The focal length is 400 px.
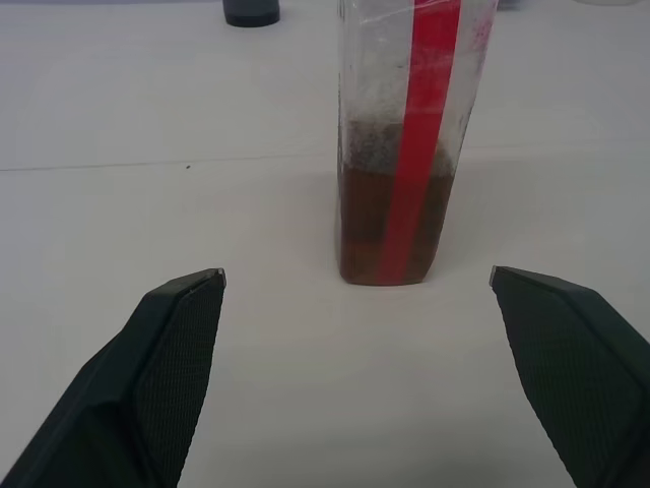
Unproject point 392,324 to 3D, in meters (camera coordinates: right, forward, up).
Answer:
(0.028, 0.168, -0.032)

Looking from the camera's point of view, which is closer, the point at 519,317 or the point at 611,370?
the point at 611,370

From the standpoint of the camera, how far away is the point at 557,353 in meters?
0.076

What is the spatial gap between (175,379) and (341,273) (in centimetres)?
12.2

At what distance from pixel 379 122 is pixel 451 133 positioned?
1.05 inches

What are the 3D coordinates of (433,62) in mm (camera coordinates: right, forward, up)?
(34, 127, 59)

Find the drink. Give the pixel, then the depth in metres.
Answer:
(391, 230), 0.166 metres

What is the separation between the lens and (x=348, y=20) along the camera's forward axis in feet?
0.406

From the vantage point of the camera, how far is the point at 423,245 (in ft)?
0.559

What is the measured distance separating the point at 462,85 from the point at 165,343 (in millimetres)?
120

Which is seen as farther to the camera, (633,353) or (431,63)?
(431,63)

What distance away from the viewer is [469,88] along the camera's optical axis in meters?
0.135

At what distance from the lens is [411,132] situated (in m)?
0.142

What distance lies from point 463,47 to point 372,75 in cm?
2.9

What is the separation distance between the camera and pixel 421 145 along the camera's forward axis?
145 millimetres

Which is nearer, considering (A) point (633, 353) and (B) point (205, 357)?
(A) point (633, 353)

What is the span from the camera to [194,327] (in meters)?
0.080

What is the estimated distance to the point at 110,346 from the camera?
0.065m
